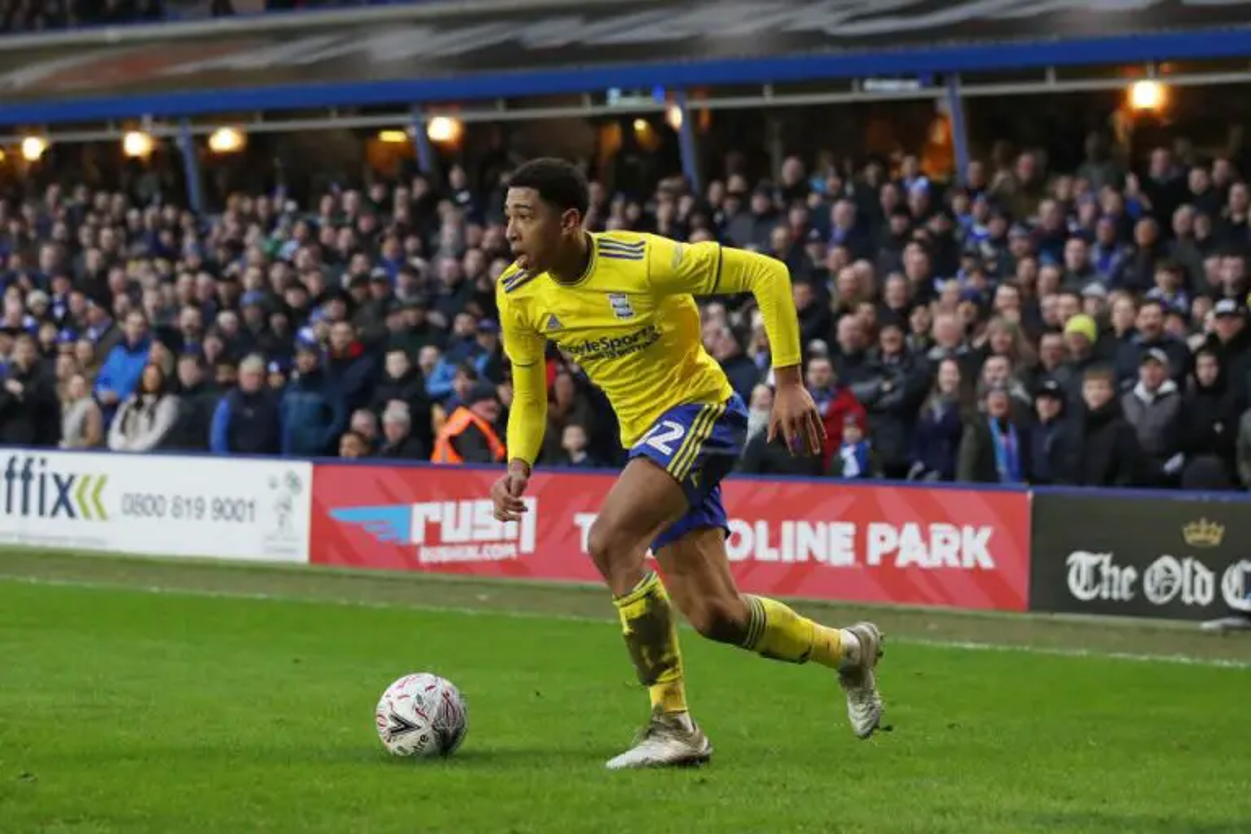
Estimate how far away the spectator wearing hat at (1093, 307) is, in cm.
1843.8
